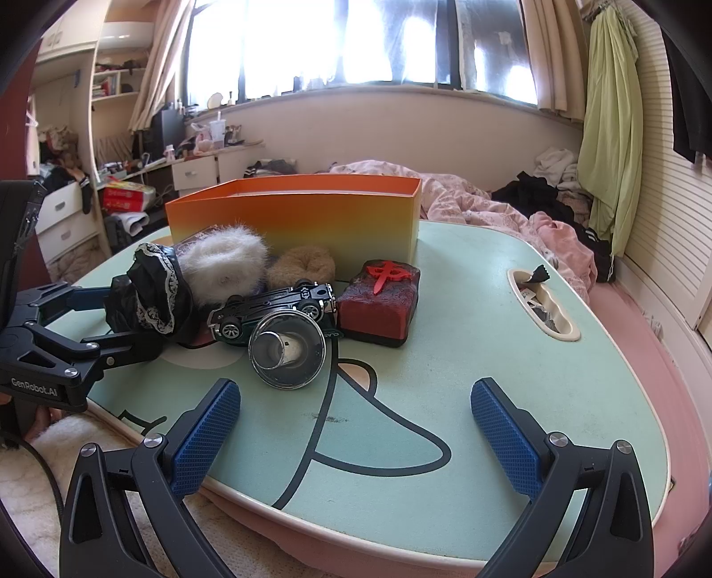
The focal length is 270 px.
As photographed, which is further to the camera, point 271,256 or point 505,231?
point 505,231

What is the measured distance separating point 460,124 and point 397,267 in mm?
1347

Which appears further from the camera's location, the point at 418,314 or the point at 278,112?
the point at 278,112

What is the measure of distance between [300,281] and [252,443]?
0.303ft

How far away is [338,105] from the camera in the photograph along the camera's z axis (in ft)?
3.929

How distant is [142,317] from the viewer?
125 millimetres

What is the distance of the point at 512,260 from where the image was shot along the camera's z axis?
254 millimetres

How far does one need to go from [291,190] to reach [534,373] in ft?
1.009

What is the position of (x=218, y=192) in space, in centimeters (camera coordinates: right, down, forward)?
(-15.9, -13.0, 27.5)

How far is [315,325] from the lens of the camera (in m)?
0.126

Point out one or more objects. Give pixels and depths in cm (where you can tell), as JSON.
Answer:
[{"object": "overturned toy car", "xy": [271, 302], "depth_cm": 14.1}, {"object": "mint-green lap table", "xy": [489, 334], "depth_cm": 15.6}, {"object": "red mahjong block", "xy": [382, 302], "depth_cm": 13.9}, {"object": "clear dome", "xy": [286, 348]}, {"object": "tan scrunchie", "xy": [302, 266], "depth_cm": 17.0}, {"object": "cloth", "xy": [146, 293], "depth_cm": 12.3}]

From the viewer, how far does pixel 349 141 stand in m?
1.294

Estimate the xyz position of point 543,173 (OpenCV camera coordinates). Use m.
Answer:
(0.906, -0.626, 0.980)

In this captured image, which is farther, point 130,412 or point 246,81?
point 246,81

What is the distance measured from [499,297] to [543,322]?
41 millimetres

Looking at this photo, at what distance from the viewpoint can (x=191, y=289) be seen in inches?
5.56

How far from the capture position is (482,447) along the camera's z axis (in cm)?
9.3

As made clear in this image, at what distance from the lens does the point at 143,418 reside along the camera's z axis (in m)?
0.098
